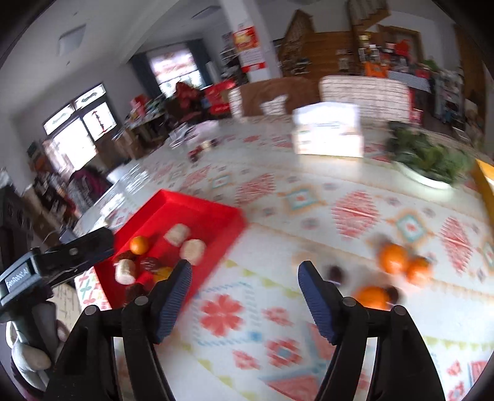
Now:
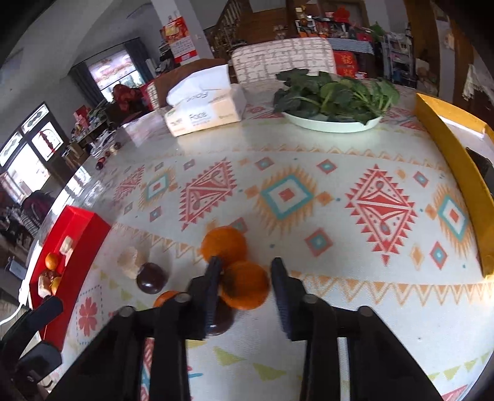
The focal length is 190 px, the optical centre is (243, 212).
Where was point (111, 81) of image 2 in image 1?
[171, 77]
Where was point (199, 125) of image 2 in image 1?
[324, 150]
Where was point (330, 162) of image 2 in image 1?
[430, 209]
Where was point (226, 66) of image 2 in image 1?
[356, 107]
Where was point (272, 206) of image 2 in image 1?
[405, 234]
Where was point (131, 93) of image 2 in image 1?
[193, 92]
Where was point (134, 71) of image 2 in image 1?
[194, 71]
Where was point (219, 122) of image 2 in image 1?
[344, 153]
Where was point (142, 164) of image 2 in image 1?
[265, 171]
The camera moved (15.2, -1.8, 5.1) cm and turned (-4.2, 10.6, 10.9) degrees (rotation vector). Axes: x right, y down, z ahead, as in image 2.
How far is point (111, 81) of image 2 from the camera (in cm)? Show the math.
Match in image 1: (171, 77)
Lens distortion: too large to triangulate
Estimated depth ~ 359.8 cm
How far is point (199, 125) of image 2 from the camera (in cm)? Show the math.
Match in image 1: (324, 150)
Lens distortion: too large to triangulate
Estimated depth ~ 30.5 cm
